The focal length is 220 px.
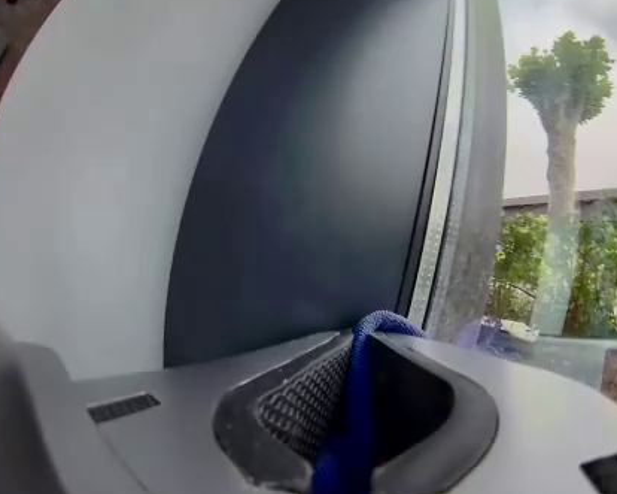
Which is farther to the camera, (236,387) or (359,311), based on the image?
(359,311)

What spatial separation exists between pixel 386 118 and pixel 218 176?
8.9cm

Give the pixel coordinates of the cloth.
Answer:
[349,444]

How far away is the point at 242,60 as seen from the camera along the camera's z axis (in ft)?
0.30

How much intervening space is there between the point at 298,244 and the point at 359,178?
1.72 inches

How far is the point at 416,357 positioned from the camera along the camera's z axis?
0.07 m

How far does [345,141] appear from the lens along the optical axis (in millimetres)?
102

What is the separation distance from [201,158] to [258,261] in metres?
0.05

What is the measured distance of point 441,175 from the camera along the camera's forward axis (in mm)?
111

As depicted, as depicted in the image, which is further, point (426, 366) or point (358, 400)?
point (358, 400)

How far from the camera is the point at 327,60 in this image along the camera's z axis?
0.312 ft

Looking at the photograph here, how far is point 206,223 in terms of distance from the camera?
99mm

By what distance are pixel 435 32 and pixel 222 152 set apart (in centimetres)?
16.2

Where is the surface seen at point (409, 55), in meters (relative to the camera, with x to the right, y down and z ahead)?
(0.055, -0.117, 0.099)

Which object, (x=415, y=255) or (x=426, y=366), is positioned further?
(x=415, y=255)

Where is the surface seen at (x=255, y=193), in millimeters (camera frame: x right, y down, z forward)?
(-24, -23, 100)

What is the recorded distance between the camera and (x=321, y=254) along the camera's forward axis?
107 millimetres

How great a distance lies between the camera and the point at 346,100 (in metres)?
0.10
